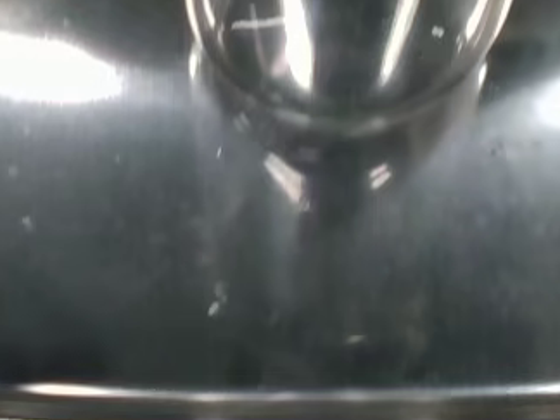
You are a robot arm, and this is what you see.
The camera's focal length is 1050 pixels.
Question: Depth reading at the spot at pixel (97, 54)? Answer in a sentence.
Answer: It's about 17.8 cm away.

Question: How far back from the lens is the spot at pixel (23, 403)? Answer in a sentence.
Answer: Its depth is about 14.9 cm.

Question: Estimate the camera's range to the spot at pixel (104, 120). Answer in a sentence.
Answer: The camera is 17.2 cm from the spot at pixel (104, 120).

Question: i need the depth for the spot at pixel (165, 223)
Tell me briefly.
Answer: 16.3 cm or so.

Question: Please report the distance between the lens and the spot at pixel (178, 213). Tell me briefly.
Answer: Estimated at 16.4 cm.

